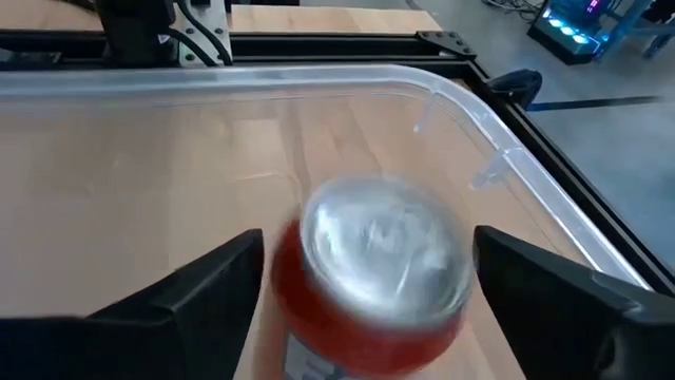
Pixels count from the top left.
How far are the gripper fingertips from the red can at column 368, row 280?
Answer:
2.5 cm
